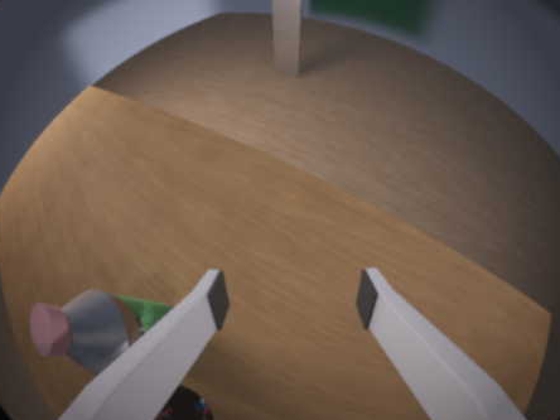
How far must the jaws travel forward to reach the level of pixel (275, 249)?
124 millimeters or so.

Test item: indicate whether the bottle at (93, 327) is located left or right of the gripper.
Left, no doubt.

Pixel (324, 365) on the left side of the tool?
Nope.

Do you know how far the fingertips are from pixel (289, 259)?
My estimate: 126 millimeters.

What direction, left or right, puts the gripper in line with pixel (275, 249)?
Going by the photo, left.

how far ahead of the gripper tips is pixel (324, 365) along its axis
35 millimeters from the fingertips.

